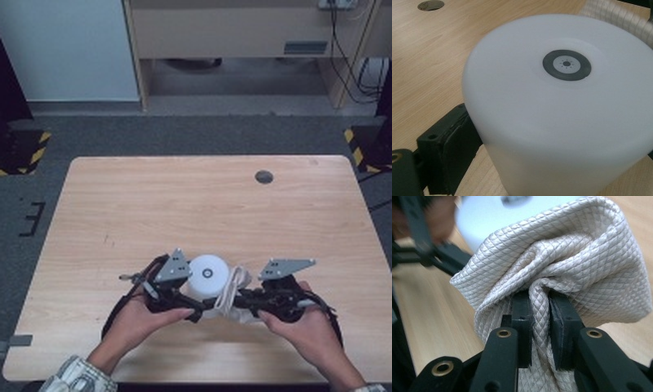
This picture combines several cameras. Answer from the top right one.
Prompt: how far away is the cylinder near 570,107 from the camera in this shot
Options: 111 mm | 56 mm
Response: 56 mm

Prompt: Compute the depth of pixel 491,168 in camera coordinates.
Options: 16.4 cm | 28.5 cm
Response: 16.4 cm

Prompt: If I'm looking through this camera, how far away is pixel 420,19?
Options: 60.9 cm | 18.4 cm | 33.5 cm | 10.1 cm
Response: 33.5 cm

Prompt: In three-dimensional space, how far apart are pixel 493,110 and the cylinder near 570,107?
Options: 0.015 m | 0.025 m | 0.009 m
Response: 0.025 m

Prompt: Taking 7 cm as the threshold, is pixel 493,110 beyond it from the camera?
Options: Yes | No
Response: No

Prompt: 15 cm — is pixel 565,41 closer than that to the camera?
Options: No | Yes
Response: Yes

